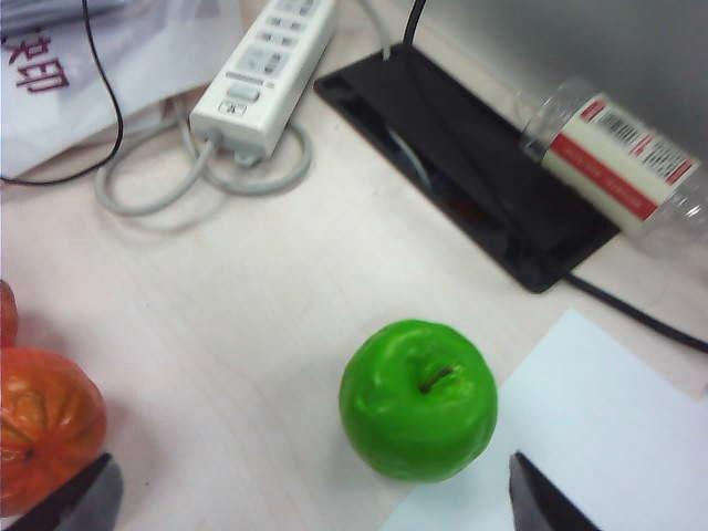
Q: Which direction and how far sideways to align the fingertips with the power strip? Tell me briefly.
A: Roughly 0.081 metres to the left for the power strip.
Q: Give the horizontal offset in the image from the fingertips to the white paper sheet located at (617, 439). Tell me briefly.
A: Probably 0.158 metres to the right.
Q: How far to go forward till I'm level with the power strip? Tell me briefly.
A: Still 0.305 metres.
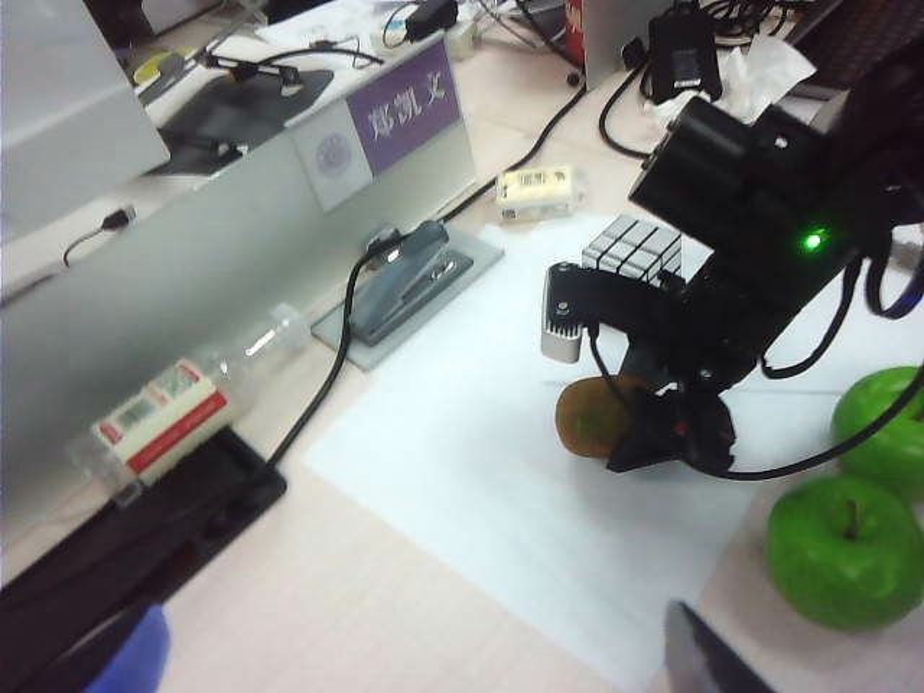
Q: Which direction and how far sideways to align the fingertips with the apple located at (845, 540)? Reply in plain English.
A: Roughly 0.198 metres to the right for the apple located at (845, 540).
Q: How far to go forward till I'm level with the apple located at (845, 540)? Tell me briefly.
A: Still 0.185 metres.
